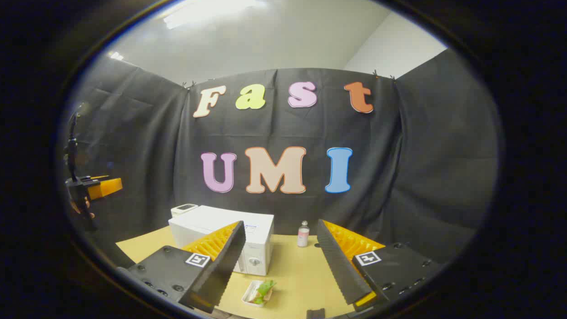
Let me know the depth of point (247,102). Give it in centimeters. 94.8 centimeters or so.
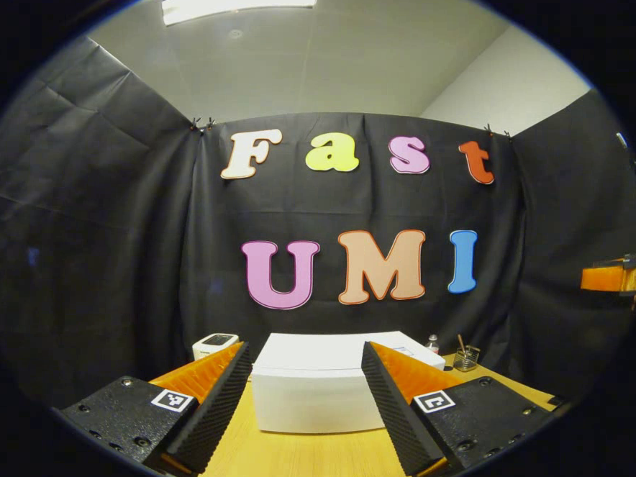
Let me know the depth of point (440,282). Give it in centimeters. 80.4 centimeters or so.
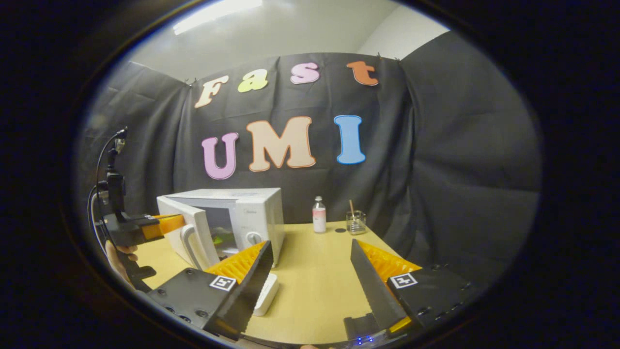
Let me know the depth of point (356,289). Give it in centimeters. 27.5 centimeters or so.
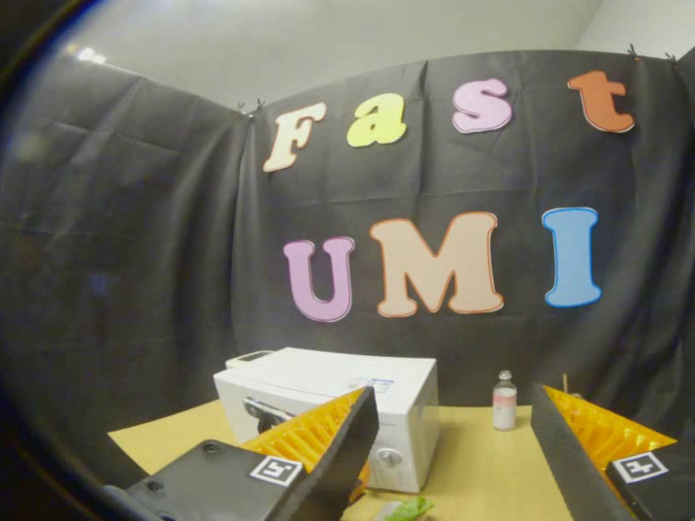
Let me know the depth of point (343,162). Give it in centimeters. 104.4 centimeters or so.
